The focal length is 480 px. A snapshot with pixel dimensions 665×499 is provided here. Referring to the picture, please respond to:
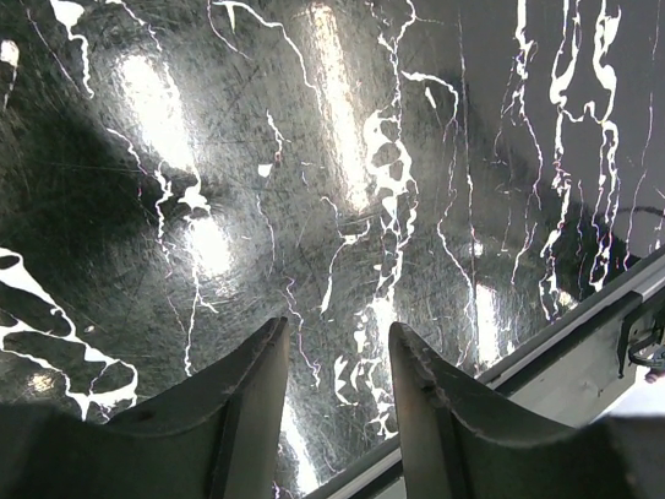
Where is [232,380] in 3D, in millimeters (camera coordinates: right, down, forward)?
(-20, 26, 94)

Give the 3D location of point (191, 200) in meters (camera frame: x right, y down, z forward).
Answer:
(-0.055, -0.019, 0.188)

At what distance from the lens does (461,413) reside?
0.252 feet

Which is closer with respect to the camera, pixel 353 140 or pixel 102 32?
pixel 102 32

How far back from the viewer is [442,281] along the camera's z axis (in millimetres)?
279

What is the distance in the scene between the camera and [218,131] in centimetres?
18.4

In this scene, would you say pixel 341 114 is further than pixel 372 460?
No

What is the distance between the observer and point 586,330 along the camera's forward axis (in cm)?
40.3

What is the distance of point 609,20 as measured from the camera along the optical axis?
0.922ft

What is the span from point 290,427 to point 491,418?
0.652ft

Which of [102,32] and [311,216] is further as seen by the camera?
[311,216]

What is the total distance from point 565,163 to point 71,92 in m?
0.28

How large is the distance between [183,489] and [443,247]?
0.762 feet

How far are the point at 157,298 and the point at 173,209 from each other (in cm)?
3.7

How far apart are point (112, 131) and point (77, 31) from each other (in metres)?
0.03

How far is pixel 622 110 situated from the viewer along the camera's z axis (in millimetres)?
319

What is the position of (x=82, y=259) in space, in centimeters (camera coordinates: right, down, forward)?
(-9.0, 0.4, 17.4)

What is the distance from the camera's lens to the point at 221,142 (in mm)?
186

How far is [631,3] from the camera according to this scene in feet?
0.94

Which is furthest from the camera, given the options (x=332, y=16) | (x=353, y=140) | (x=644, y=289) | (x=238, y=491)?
(x=644, y=289)

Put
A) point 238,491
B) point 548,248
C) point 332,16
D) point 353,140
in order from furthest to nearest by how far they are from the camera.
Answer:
point 548,248
point 353,140
point 332,16
point 238,491

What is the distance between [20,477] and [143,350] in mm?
176

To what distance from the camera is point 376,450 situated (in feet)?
0.99
